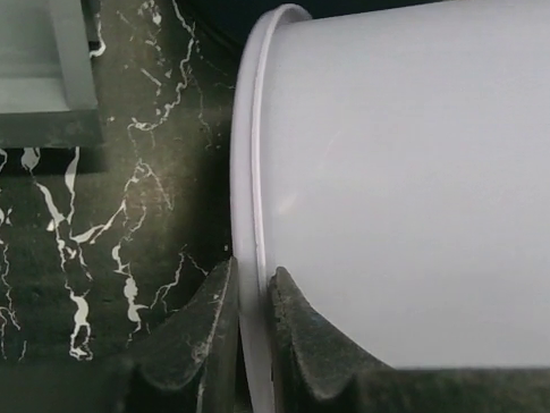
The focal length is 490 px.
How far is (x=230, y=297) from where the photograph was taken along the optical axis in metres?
0.122

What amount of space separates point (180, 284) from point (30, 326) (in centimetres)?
9.9

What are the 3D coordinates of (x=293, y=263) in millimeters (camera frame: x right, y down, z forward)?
(5, 17, 146)

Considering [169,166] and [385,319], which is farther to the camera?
[169,166]

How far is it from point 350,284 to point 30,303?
245 millimetres

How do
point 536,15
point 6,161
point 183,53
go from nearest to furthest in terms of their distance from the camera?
point 536,15
point 6,161
point 183,53

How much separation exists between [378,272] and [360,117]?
0.049 meters

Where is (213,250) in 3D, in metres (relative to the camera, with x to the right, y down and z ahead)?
(-0.043, 0.031, 0.342)

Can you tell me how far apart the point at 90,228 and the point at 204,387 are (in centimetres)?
27.8

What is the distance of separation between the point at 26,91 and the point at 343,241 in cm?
18.6

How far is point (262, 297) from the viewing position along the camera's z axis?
143 mm

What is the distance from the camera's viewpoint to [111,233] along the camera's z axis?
12.83 inches

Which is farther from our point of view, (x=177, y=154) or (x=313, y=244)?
(x=177, y=154)

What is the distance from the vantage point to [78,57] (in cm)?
22.8

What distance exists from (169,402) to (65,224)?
0.300 metres

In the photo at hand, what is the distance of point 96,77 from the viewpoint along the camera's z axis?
33.8cm

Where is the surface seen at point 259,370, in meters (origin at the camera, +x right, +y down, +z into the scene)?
(-0.005, 0.048, 0.141)

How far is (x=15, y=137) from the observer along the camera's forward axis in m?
0.267

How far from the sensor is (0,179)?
0.312m

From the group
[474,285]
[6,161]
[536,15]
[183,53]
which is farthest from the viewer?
[183,53]

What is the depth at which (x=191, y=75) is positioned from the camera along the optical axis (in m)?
0.356

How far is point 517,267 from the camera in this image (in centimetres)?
13.5
